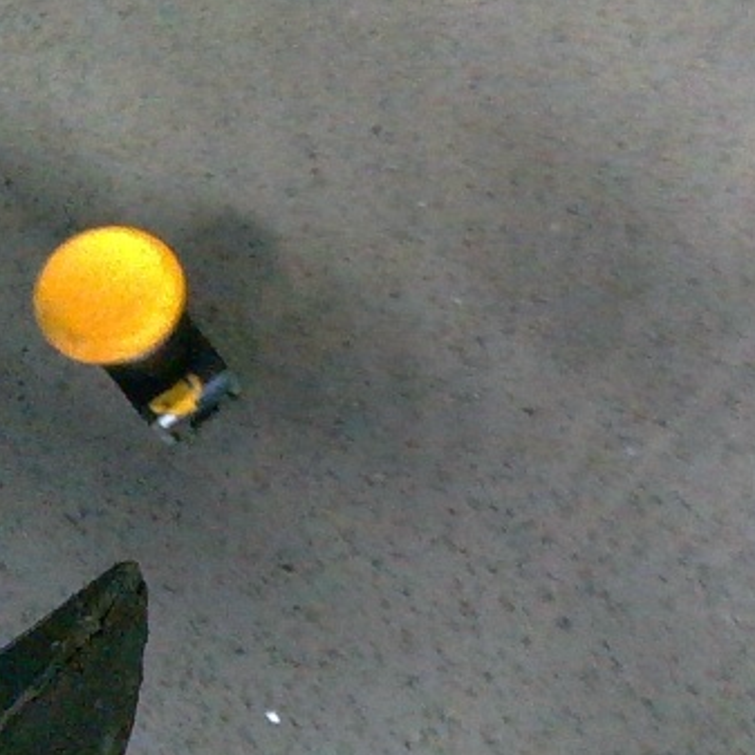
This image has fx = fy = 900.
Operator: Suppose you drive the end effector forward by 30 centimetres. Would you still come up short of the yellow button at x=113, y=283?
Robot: no
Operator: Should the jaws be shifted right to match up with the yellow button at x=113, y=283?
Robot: no
